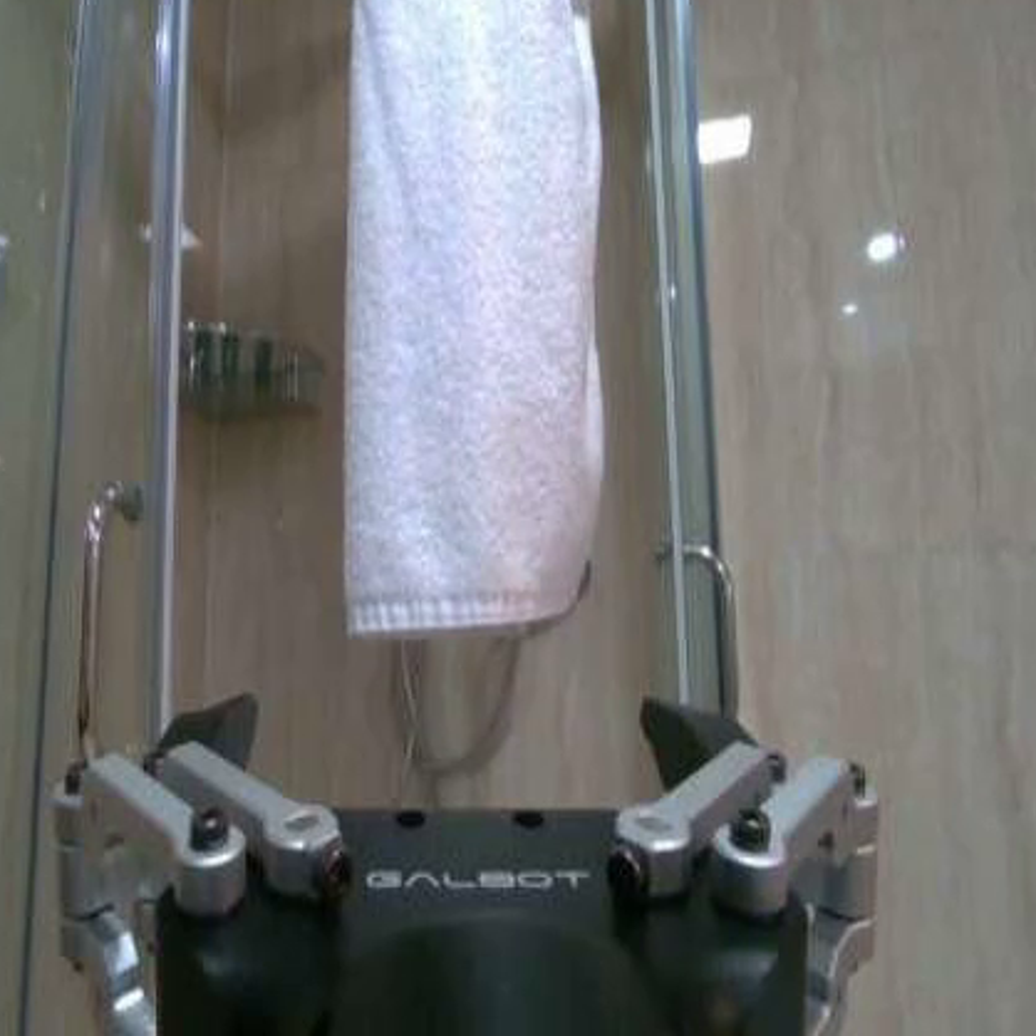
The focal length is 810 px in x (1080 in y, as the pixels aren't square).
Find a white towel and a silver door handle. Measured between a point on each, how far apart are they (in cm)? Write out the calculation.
White towel: pixel (477, 422), depth ≈ 47.3 cm
Silver door handle: pixel (117, 496), depth ≈ 54.9 cm
Gap across the image ≈ 24.1 cm
Depth gap = 54.9 - 47.3 = 7.6 cm
Total distance = √(gap across the image² + depth gap²) = √(24.1² + 7.6²) = 25.3 cm
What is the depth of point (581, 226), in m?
0.525
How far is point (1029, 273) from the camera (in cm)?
109.4
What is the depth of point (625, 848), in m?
0.119
